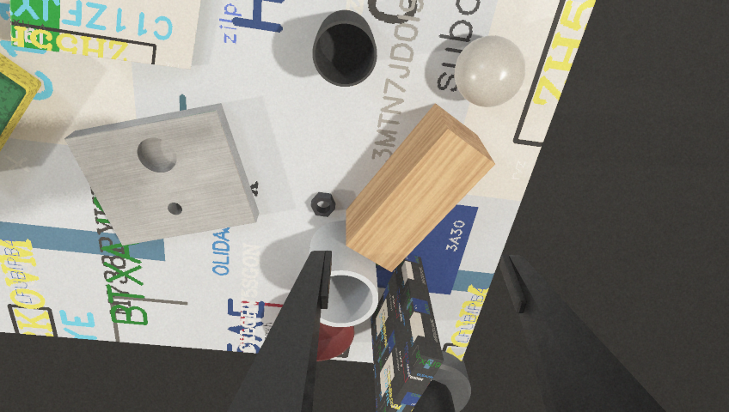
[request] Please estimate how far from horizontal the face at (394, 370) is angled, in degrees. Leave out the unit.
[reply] 90
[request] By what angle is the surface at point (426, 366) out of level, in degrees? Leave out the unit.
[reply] 0
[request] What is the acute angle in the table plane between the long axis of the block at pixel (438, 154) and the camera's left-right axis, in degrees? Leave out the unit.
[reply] 53
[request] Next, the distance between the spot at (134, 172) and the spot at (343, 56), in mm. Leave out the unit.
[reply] 165
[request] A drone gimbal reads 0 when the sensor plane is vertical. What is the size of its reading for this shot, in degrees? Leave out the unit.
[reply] 59
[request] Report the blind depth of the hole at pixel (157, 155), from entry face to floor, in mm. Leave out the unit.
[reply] 7
